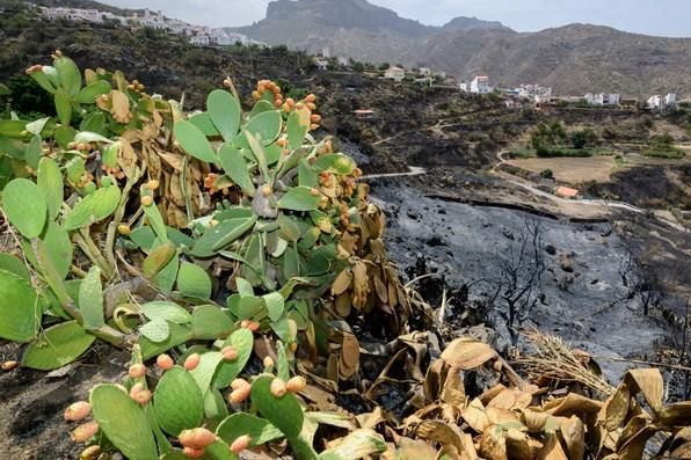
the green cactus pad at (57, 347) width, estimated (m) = 0.15
